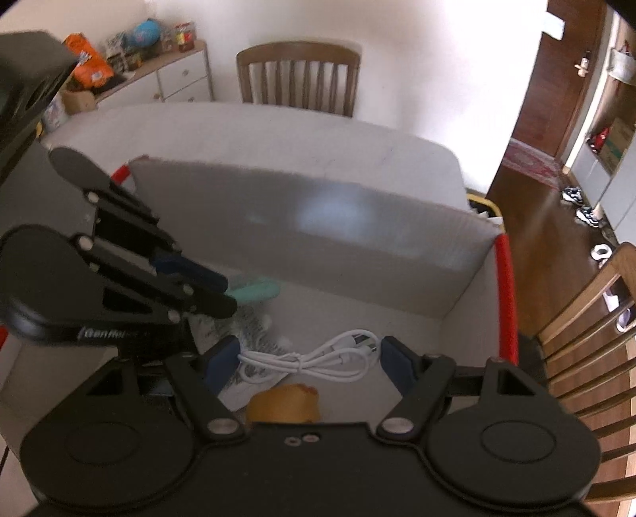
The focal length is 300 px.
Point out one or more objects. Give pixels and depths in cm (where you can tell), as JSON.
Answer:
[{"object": "coiled white USB cable", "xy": [313, 359]}, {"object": "yellow toy", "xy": [284, 403], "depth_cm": 14.9}]

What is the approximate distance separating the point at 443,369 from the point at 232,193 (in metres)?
0.17

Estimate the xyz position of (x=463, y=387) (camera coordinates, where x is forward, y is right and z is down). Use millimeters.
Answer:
(80, 48, 37)

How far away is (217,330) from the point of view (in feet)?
0.69

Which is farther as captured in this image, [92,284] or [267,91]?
[267,91]

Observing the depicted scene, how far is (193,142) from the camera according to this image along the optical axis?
0.42m

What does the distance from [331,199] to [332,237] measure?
3.1 cm

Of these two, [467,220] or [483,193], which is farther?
[483,193]

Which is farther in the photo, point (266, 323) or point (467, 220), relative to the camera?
point (266, 323)

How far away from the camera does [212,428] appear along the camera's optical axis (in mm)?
54

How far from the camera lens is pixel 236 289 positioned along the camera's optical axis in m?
0.20

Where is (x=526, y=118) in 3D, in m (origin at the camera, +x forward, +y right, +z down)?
(1.866, 1.939, -1.379)

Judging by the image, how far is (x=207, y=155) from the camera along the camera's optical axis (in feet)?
1.27

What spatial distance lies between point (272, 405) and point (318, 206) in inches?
4.75

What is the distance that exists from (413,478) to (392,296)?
18.9cm

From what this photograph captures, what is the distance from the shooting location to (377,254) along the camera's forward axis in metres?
0.20

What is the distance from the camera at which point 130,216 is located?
0.457ft

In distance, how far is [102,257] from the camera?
102 millimetres
